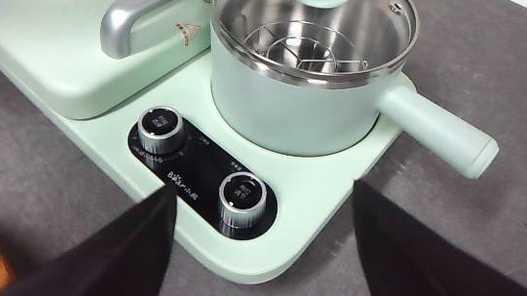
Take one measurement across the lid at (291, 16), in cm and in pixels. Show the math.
Actual size ≈ 15.5 cm
Edge pixels: (215, 16), (417, 16)
Size in the image = 417 − 215 = 202 px
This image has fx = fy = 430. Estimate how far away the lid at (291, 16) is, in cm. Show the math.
Distance = focal length × actual size / size in the image = 430 × 15.5 / 202 = 33.0 cm
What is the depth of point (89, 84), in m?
0.334
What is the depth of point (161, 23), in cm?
37.6
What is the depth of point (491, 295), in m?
0.069
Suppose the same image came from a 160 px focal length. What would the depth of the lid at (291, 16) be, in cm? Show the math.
Distance = focal length × actual size / size in the image = 160 × 15.5 / 202 = 12.3 cm
